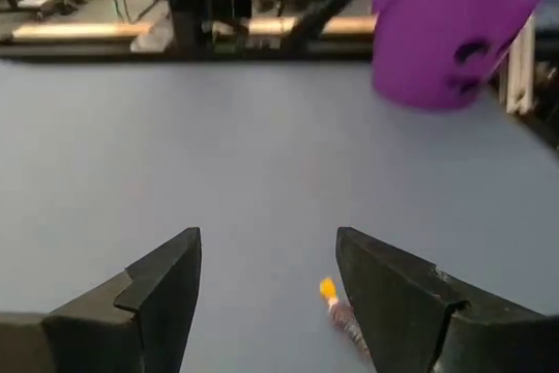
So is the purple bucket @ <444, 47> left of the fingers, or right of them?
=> Right
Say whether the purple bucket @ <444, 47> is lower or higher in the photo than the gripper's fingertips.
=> Higher
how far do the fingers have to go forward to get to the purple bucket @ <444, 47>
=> 22.8 cm
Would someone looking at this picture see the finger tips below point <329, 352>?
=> No
